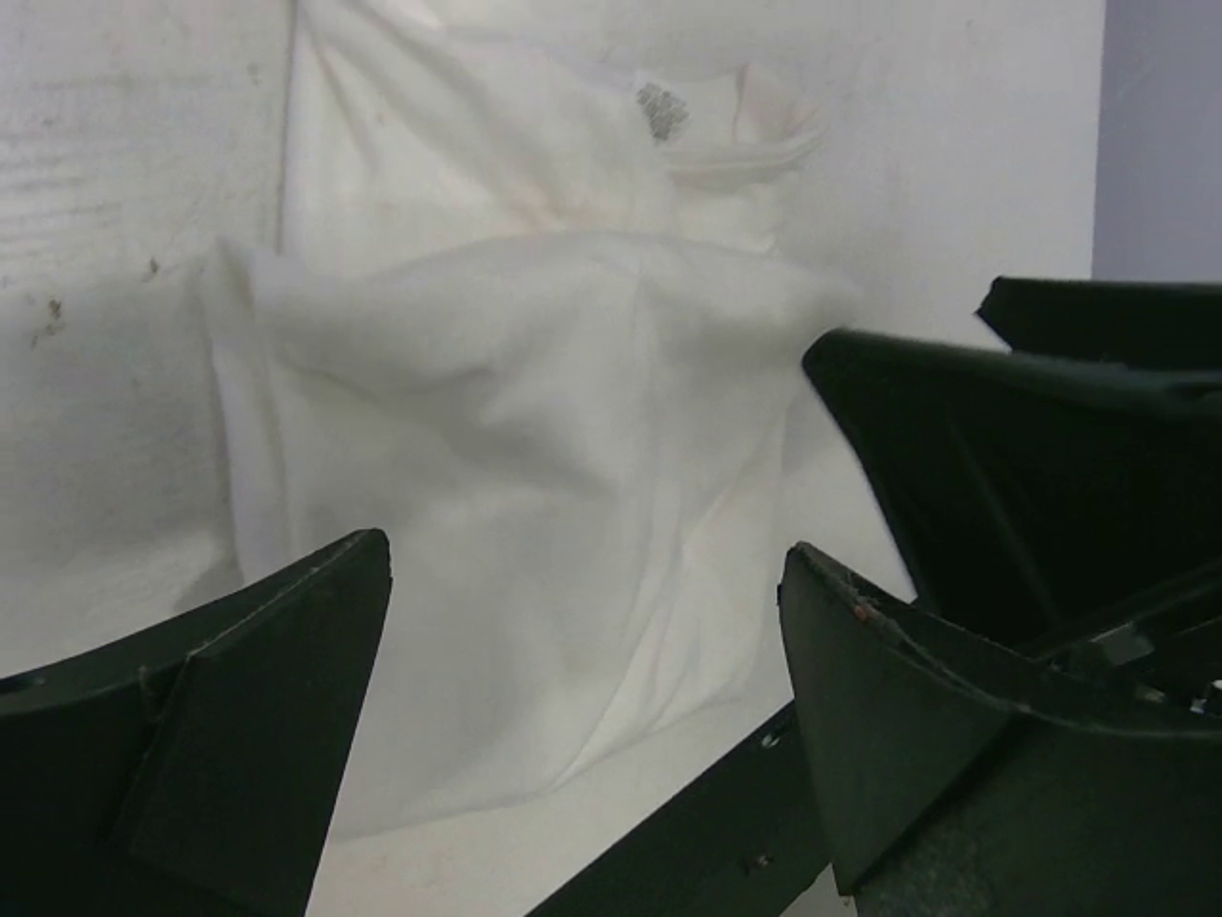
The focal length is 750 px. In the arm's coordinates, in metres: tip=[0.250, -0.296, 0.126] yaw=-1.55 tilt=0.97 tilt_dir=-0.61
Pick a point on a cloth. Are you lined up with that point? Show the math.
Cloth: pixel (516, 440)
Where the gripper would land if it went straight down: (422, 498)
Error right in the picture ≈ 0.022 m
Error up in the picture ≈ 0.016 m
Picture right, in the arm's axes = (cos(yaw), sin(yaw)) = (cos(-1.55), sin(-1.55)) = (0.021, -1.000)
Picture up, in the arm's axes = (-sin(yaw), cos(yaw)) = (1.000, 0.021)
Move = error right · picture right + error up · picture up = 0.022 · (0.021, -1.000) + 0.016 · (1.000, 0.021) = (0.016, -0.022) m
Goal = tip + move = (0.250, -0.296) + (0.016, -0.022) = (0.266, -0.318) m
Distance to move = √(0.016² + (-0.022)²) = 0.027 m
Lined up (within 0.02 m)? 0.027 ≥ 0.02, so no
